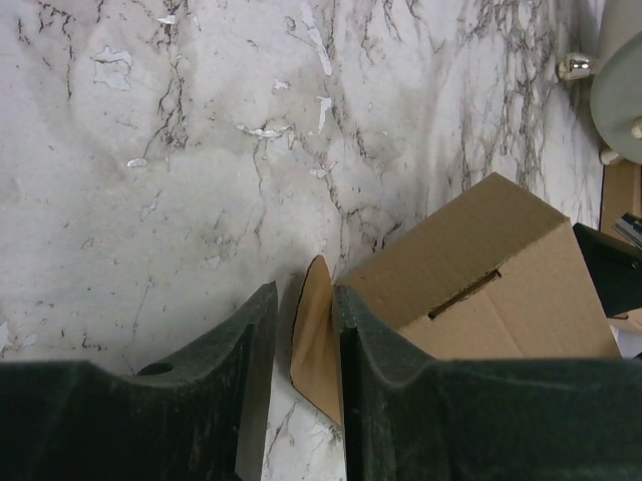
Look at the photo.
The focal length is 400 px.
[request] Is the point at (42, 224) nearer the camera than the point at (53, 406) is? True or false?
[reply] False.
[request] Please determine how far apart the point at (511, 296) and the point at (297, 49) are. Give it in m.
[reply] 0.141
[request] how far the point at (53, 406) from the point at (485, 313)
Give it in m.
[reply] 0.144
[request] I need to know which of the point at (511, 296) and the point at (322, 458) is farther from the camera.
[reply] point at (322, 458)
[request] Can you tell how far the point at (193, 182) is from the camera, in m?
[reply] 0.149
